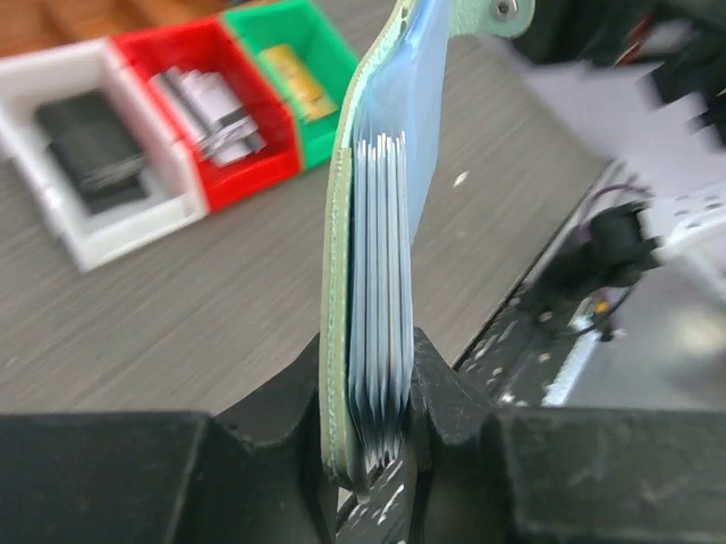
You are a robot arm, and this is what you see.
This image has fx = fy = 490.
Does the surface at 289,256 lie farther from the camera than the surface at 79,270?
yes
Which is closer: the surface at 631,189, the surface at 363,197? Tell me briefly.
That would be the surface at 363,197.
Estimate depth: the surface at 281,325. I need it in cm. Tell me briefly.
49.5 cm or so.
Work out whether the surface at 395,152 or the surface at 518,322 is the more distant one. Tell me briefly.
The surface at 518,322 is the more distant one.
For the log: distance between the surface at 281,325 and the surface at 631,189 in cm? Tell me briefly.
They're about 65.0 cm apart.
